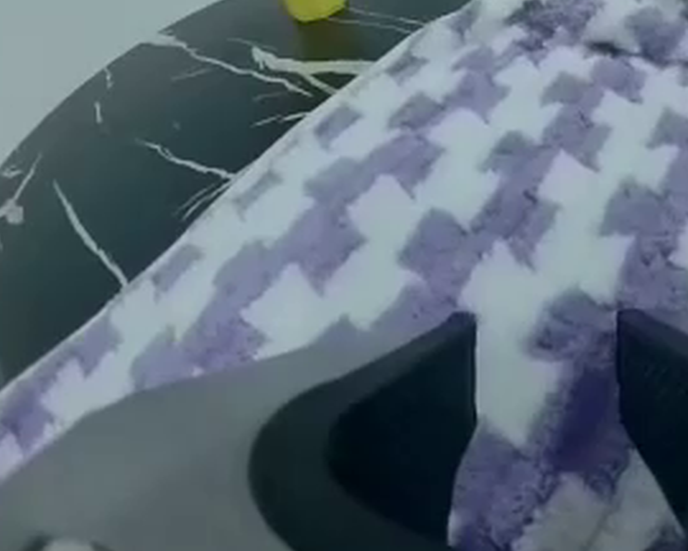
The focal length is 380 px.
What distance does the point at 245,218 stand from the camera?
0.18 m

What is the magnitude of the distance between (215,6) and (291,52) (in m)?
0.20

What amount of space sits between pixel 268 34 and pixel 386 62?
0.15 metres

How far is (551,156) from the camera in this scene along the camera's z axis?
133 millimetres

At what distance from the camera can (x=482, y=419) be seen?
0.362 ft

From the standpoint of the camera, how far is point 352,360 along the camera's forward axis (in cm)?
8.2

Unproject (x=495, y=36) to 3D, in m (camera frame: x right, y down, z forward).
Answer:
(0.077, -0.133, 0.180)

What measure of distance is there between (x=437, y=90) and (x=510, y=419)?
0.491ft

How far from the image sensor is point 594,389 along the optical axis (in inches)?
3.87

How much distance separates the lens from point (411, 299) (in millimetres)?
134

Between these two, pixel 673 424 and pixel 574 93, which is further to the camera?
pixel 574 93

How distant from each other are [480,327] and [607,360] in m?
0.04

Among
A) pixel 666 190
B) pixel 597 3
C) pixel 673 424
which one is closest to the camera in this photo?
pixel 673 424

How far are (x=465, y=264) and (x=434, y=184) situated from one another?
0.04 metres

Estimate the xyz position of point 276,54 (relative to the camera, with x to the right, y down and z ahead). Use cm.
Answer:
(-6.1, -15.3, 27.3)

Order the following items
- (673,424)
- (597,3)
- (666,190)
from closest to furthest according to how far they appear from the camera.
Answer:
(673,424) → (666,190) → (597,3)

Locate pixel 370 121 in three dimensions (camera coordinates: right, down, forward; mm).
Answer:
(9, -72, 182)

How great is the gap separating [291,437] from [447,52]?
0.20 meters

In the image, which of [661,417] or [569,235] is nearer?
[661,417]

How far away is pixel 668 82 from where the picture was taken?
0.396 feet

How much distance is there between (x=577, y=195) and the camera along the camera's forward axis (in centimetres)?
12.2

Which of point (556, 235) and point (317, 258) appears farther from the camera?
point (317, 258)

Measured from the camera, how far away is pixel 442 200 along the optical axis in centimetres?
14.6
